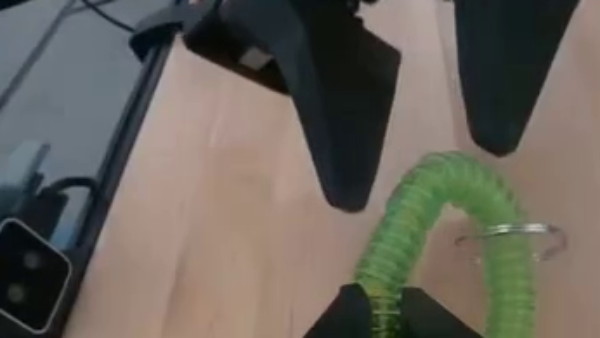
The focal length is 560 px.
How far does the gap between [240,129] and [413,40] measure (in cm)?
11.3

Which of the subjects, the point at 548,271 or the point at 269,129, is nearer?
the point at 548,271

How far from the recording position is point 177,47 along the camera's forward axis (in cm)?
43.5

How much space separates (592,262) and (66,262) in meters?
0.240

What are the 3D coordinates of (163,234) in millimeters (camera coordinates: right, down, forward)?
(-70, 34, 293)

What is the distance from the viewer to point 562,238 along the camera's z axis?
20.4cm

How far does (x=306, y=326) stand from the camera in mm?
222

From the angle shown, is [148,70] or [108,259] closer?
[108,259]

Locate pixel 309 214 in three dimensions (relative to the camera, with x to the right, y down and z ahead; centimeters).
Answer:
(0.5, 2.1, 26.4)

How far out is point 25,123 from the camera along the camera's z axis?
2.247 m

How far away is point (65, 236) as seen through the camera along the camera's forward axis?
30.9 cm

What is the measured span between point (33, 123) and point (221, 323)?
2223 millimetres

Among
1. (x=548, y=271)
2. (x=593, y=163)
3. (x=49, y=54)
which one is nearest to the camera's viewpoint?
(x=548, y=271)

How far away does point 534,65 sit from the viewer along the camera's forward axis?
12.2 centimetres

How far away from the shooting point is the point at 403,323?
0.288 feet

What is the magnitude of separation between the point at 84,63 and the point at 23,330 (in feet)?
7.770

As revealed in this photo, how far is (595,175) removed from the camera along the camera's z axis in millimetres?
218

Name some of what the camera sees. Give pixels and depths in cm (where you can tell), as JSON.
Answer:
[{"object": "green coiled band", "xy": [399, 231]}, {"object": "small metal ring", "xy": [507, 236]}, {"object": "green coil", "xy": [389, 323], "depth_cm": 9.3}]
